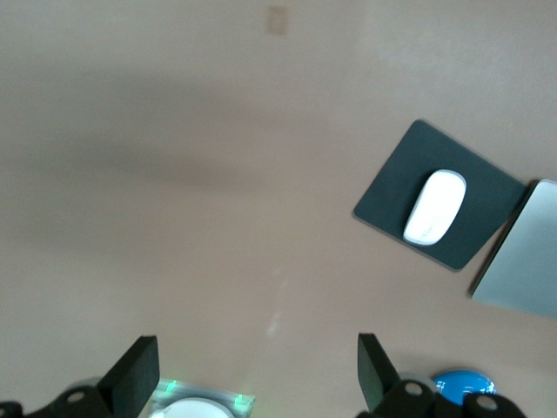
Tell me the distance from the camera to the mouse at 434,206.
46.2 centimetres.

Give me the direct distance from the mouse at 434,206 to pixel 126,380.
Somewhere around 43.9 centimetres.

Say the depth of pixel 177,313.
Pixel 177,313 sits about 58.0 centimetres away.

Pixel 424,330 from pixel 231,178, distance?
I'd say 41.9 centimetres.

